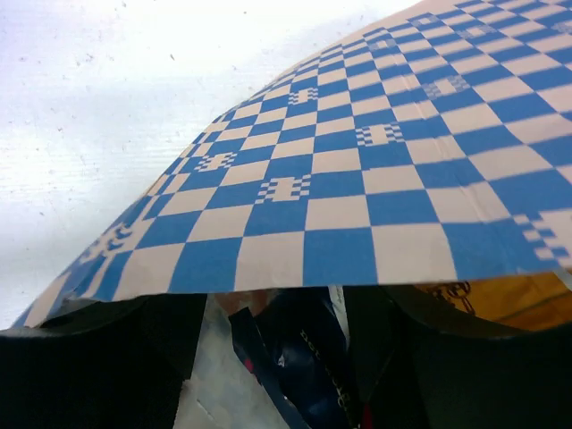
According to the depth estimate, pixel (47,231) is 253 mm from the camera.
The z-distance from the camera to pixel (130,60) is 265 mm.
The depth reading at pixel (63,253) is 256 mm.
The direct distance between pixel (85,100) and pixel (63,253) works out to 115 mm.
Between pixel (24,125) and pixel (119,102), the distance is 66 mm.
